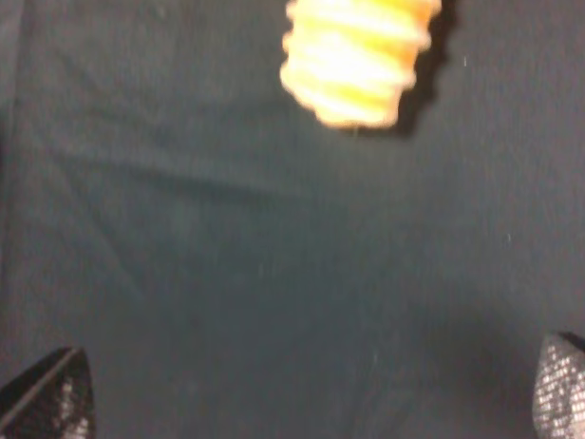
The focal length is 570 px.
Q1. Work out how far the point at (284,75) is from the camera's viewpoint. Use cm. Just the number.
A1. 25.6

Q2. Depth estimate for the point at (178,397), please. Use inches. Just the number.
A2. 11.8

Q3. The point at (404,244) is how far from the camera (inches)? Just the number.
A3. 10.9

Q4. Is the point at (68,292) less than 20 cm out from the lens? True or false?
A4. False

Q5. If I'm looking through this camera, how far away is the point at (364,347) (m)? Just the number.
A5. 0.287

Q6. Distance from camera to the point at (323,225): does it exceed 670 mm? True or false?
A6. False

